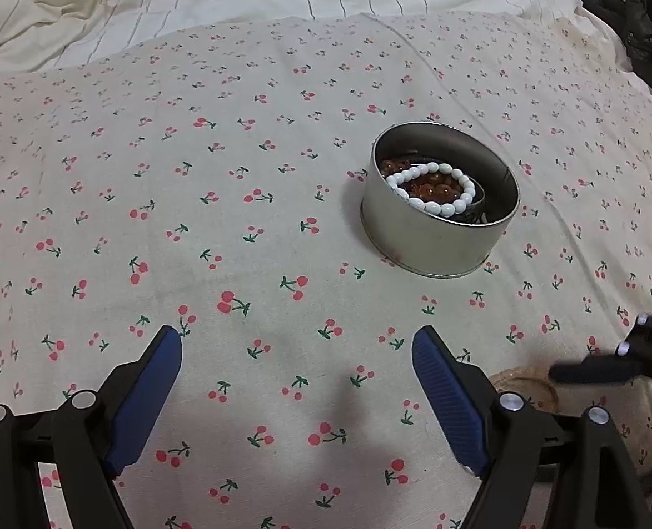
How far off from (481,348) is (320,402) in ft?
0.313

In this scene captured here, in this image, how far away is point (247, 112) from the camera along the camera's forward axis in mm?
268

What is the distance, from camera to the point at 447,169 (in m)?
0.222

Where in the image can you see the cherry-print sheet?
[129, 211]

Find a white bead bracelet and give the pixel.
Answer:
(433, 189)

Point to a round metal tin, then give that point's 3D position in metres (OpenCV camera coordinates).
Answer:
(436, 244), at (0.061, -0.010, 0.183)

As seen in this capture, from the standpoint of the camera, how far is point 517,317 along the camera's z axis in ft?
0.627

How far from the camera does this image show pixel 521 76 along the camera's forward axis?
0.341 metres

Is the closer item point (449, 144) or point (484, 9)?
point (449, 144)

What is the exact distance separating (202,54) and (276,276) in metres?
0.309

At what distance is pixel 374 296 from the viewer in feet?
0.631

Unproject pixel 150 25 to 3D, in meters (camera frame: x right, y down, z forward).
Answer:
(-0.265, -0.369, 0.382)

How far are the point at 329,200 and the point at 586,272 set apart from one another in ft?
0.670

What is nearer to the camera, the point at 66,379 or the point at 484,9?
the point at 66,379

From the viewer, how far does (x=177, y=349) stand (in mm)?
110

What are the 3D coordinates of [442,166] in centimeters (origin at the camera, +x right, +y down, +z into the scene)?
(8.3, -6.7, 22.4)

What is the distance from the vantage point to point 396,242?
0.198m

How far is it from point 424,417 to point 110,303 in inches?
7.40

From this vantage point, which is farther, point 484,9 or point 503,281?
point 484,9

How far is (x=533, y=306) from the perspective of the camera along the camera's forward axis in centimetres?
19.5
